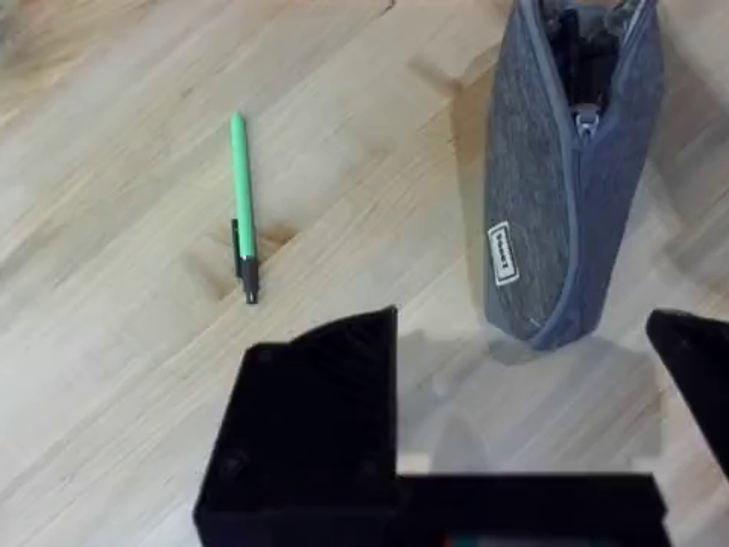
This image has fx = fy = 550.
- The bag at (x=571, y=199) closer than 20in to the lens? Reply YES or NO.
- YES
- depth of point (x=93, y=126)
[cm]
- approx. 44.3cm
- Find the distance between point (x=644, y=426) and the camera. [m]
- approx. 0.347m
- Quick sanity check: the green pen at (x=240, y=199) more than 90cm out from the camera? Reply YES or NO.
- NO
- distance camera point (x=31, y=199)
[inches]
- approx. 17.2in
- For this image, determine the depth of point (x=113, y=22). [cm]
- approx. 46.0cm
